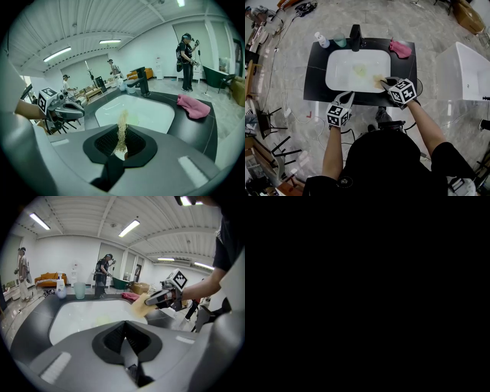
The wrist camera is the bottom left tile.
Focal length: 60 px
Camera-wise, the translucent teal cup seen at (x=79, y=290) or the spot at (x=166, y=290), which is closer?
Answer: the spot at (x=166, y=290)
closer to camera: the spot at (x=96, y=301) or the spot at (x=81, y=322)?
Answer: the spot at (x=81, y=322)
Would the spot at (x=173, y=263) be more than 80 inches from the camera in this shot?
Answer: yes
what is distance between the translucent teal cup seen at (x=79, y=290) and the spot at (x=176, y=294)
Measure in inches.
Answer: about 19.6 inches
